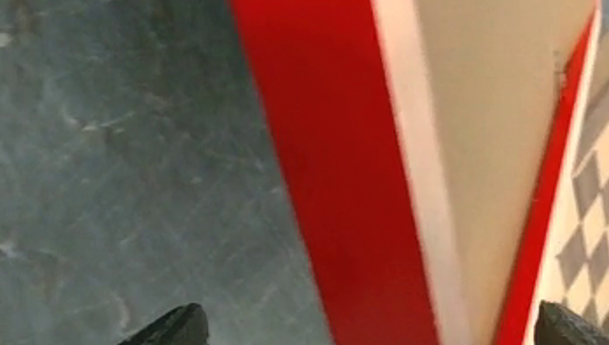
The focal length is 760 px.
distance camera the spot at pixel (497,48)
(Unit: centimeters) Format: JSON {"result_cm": 20.2}
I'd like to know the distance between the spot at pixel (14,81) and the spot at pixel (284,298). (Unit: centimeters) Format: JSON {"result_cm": 12.8}
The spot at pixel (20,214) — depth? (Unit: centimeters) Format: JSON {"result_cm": 20.8}
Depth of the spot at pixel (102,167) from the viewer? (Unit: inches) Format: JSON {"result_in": 8.8}
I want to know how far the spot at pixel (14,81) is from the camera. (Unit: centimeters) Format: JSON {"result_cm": 20.2}
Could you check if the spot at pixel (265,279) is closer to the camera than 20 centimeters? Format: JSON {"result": false}
